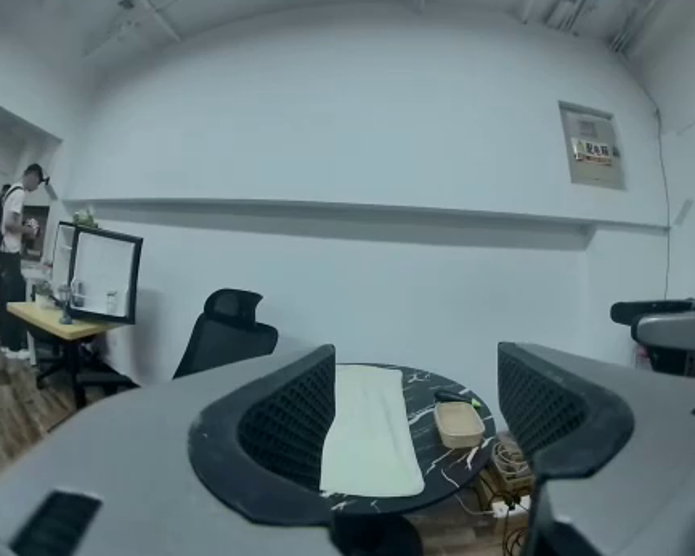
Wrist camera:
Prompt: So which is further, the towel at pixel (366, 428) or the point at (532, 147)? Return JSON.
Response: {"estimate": "point at (532, 147)"}

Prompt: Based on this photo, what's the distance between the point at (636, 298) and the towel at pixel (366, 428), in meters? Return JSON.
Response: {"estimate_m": 1.497}

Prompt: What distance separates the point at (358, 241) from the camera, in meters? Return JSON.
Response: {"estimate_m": 1.242}

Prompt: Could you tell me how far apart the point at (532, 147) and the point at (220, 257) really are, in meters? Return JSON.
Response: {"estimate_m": 1.871}

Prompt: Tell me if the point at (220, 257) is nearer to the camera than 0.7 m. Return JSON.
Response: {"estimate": false}

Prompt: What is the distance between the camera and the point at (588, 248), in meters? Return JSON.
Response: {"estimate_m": 0.874}

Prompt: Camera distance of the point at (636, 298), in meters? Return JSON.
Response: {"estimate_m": 0.738}

